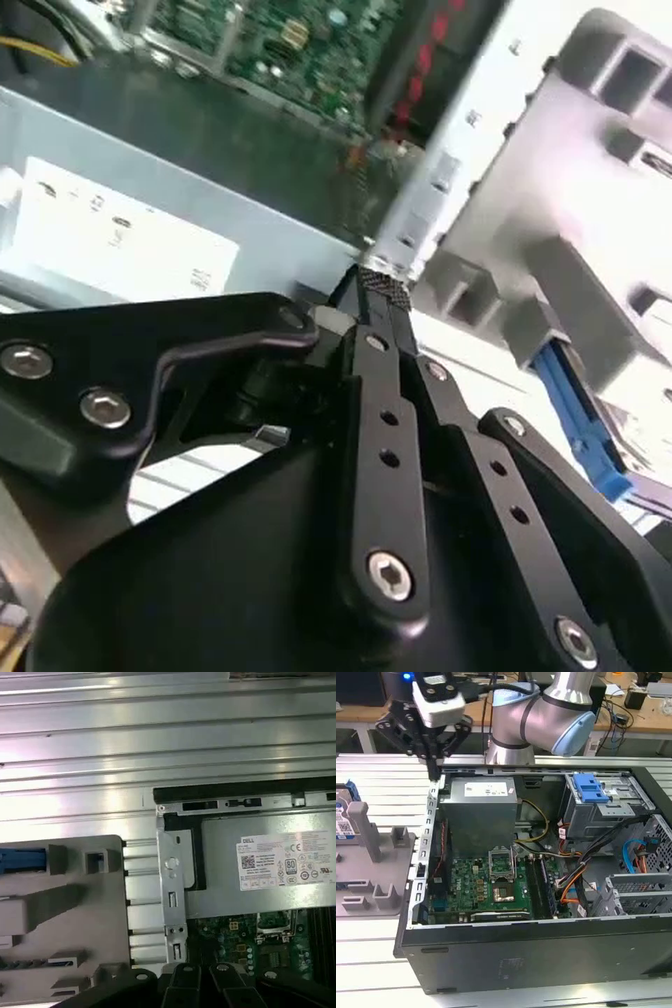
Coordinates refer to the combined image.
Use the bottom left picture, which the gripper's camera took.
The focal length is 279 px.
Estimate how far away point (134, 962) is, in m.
0.370
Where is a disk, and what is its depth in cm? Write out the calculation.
Position in the image: (1, 860)
Edge pixels: (2, 848), (4, 874)
Apparent size = √((4 − 2)² + (874 − 848)²) = 26 px
Actual size ≈ 2.3 cm
Distance = focal length × actual size ÷ apparent size = 279 × 2.3 ÷ 26 = 24.7 cm
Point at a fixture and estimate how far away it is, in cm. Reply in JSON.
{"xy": [44, 910], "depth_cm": 26.5}
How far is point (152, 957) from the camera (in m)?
0.371
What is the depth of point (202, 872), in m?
0.210
